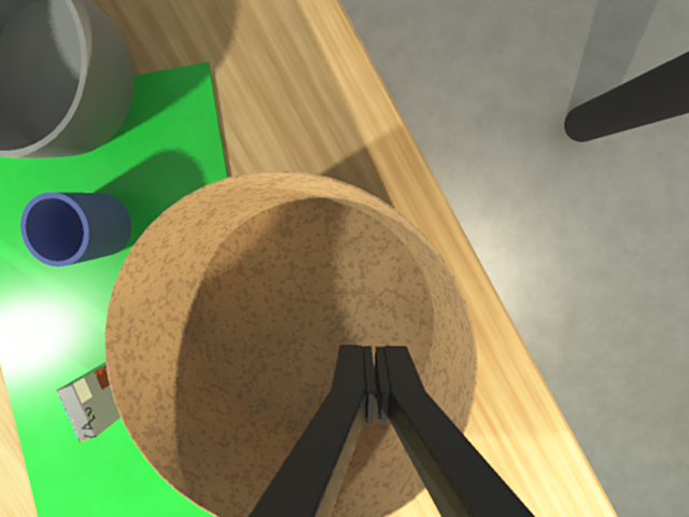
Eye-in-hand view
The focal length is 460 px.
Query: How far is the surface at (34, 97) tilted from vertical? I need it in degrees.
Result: 90 degrees
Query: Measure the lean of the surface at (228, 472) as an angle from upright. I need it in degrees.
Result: 10 degrees
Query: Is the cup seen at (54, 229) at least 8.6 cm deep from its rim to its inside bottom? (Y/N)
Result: N
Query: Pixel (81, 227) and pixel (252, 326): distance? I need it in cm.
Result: 14.1 cm
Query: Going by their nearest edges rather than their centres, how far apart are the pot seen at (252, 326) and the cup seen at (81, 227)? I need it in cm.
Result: 5.0 cm
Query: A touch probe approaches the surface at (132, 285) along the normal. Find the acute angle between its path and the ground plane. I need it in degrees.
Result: 8 degrees
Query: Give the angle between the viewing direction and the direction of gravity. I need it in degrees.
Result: 11 degrees
